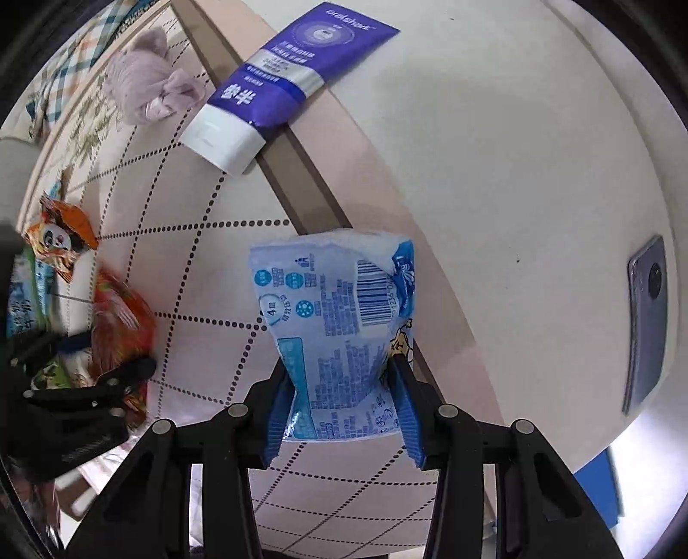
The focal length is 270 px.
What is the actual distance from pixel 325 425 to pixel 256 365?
0.06 m

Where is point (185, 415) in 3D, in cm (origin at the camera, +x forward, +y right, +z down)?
(16.2, -12.1, 9.6)

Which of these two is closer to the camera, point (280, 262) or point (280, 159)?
point (280, 262)

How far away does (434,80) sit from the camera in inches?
4.08

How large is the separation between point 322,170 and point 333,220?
26 millimetres

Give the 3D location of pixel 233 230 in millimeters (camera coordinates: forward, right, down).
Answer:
(132, -58, -33)

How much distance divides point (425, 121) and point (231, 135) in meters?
0.10

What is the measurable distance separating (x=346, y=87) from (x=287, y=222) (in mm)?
82

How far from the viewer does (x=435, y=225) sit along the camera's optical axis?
119mm

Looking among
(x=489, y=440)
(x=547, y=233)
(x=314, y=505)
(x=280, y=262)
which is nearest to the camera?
(x=489, y=440)

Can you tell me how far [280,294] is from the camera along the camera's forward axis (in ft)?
0.29

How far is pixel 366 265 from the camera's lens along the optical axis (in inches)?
3.55

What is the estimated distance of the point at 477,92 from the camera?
0.333 feet

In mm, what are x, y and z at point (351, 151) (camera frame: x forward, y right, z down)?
(117, 4, -68)

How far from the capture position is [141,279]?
0.15 metres

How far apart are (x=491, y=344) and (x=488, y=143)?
0.349 feet

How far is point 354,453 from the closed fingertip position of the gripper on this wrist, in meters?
0.07

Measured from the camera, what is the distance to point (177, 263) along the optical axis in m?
0.14

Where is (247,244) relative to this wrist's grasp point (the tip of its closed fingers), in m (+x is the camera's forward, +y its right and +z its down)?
(0.003, -0.051, -0.061)

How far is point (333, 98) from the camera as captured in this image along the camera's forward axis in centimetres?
11.3

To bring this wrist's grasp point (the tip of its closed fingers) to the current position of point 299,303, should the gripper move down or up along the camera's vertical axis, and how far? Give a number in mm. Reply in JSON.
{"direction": "up", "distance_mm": 32}

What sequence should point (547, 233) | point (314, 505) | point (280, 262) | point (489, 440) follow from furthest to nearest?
point (314, 505) → point (547, 233) → point (280, 262) → point (489, 440)

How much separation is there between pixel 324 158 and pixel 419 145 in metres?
0.05

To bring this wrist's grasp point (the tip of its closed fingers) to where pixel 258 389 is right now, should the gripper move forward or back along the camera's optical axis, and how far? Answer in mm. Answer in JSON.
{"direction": "back", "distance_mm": 44}

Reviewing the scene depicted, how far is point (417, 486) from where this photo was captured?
0.14 metres

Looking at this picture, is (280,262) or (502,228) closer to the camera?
(280,262)

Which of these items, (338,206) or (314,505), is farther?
(314,505)
